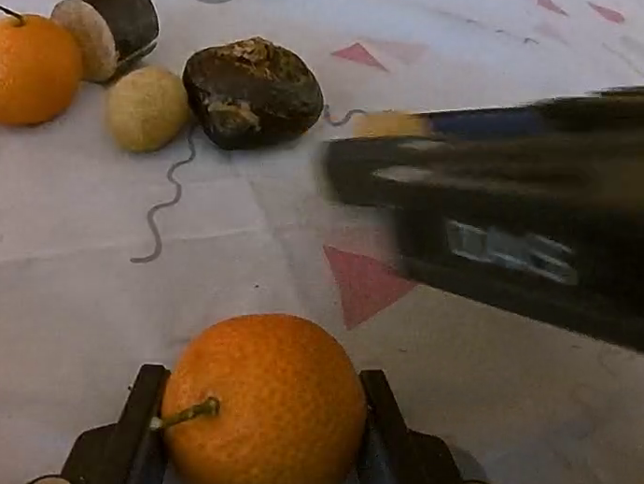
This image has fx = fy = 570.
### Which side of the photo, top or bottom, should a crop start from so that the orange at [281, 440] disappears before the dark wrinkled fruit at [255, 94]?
Bottom

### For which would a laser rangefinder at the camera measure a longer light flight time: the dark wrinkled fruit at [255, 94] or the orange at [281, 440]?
The dark wrinkled fruit

